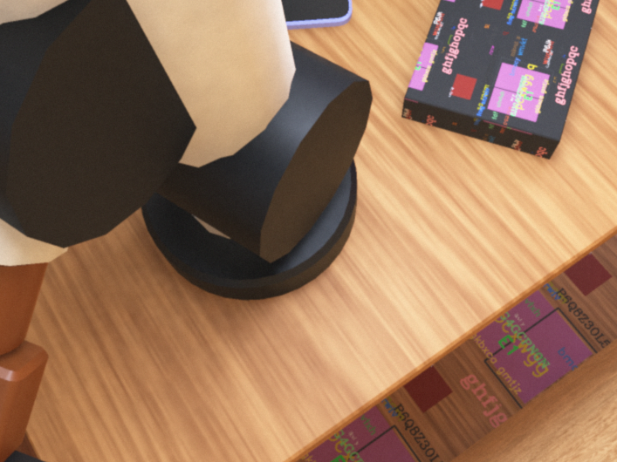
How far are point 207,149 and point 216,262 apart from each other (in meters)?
0.125

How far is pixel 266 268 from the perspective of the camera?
41.7cm

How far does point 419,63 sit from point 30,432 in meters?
0.343

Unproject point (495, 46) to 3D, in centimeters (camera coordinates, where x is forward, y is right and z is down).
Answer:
(47.5, 12.6, -12.4)

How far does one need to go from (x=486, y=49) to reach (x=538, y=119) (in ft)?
0.203

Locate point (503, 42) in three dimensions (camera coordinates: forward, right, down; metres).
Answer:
(0.475, 0.132, -0.127)

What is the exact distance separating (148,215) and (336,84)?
0.167 m

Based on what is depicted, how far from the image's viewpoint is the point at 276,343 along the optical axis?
436mm

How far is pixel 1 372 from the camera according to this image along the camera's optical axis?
26.2 centimetres

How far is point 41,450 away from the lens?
420 mm

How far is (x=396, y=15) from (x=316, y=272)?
21.2 cm

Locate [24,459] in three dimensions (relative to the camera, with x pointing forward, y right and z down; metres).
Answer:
(0.291, -0.119, 0.096)

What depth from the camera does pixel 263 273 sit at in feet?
1.366

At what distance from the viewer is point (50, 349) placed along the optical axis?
0.442m

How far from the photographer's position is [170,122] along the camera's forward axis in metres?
0.267

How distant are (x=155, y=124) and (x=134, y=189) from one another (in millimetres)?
28

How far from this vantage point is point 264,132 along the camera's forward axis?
0.312 m

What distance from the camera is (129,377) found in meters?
0.433
